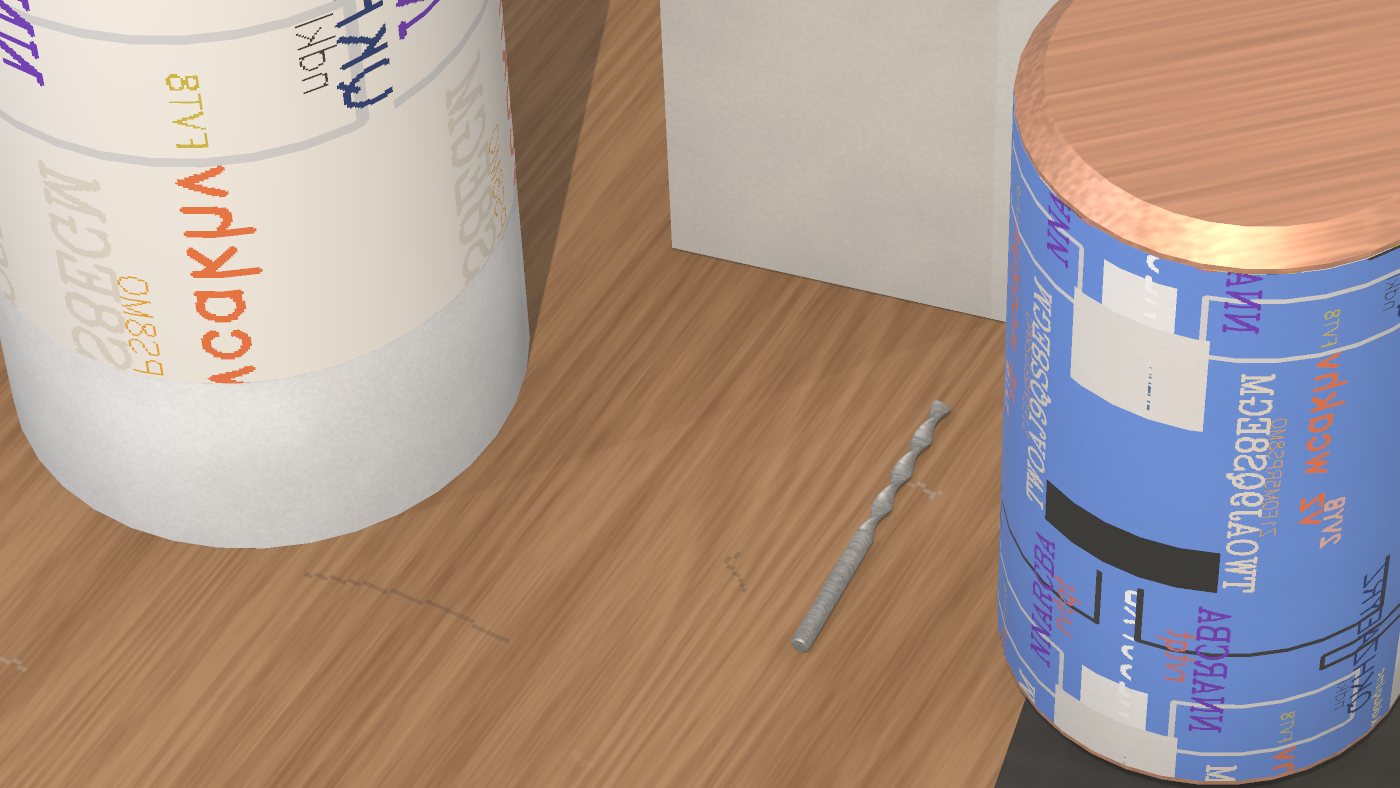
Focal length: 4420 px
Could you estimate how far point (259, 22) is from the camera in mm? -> I'd estimate 637 millimetres.
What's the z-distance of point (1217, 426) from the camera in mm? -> Approximately 617 millimetres.
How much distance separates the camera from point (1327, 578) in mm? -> 644 millimetres, roughly.
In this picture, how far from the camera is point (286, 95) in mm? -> About 649 millimetres from the camera.
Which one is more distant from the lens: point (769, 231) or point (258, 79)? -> Point (769, 231) sits farther back.
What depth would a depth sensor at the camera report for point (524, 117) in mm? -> Somewhere near 787 millimetres.
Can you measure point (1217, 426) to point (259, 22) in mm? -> approx 149 millimetres
